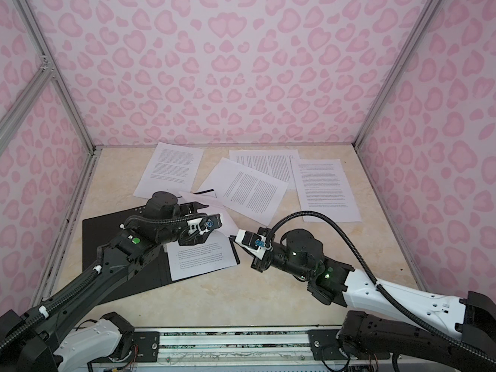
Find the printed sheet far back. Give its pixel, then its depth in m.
(285, 162), 1.175 m
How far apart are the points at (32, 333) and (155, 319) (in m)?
0.444
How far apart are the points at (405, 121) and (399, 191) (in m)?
0.251
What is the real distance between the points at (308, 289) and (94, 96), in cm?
97.3
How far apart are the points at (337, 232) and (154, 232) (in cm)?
37.8
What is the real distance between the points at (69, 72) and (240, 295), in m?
0.948
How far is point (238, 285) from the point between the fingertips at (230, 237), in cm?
21.9
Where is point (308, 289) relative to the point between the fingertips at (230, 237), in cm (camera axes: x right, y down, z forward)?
16.0, 8.2, -12.6
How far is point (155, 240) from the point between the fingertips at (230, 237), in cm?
22.1
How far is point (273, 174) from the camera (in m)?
1.133
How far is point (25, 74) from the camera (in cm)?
85.6
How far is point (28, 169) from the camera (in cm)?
87.8
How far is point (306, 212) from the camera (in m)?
0.568
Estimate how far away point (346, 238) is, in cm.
57.1
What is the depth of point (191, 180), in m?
1.116
